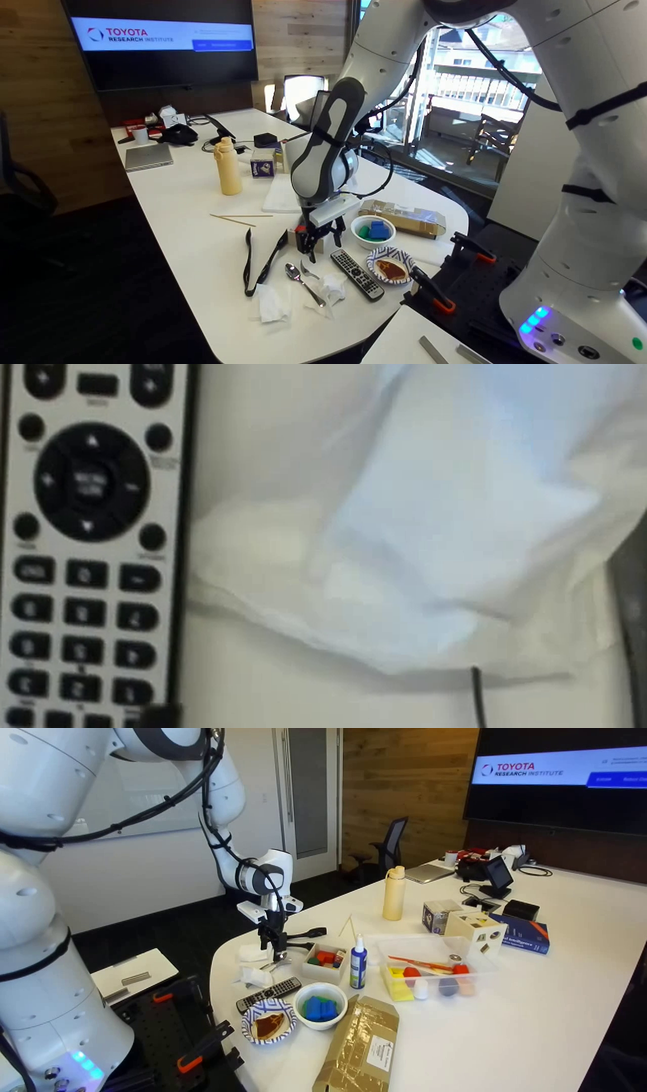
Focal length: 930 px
The distance between the lens and the remote at <89, 480> is 23.7 cm.
The distance between the lens and the crumpled white paper towel at <479, 494> is 22.4 cm.
The distance between the lens and the spot at pixel <300, 578> is 24.9 cm.
The distance between the lens and the spot at pixel <12, 631> is 23.8 cm.
The distance between the lens and the spot at pixel <3, 489> is 23.9 cm.
The distance between the lens and the spot at pixel <533, 431> is 21.5 cm.
The camera is separated from the spot at pixel <333, 605> by 24.6 cm.
The 3D distance between the crumpled white paper towel at <479, 494> and the remote at <89, 480> comes to 9.8 cm.
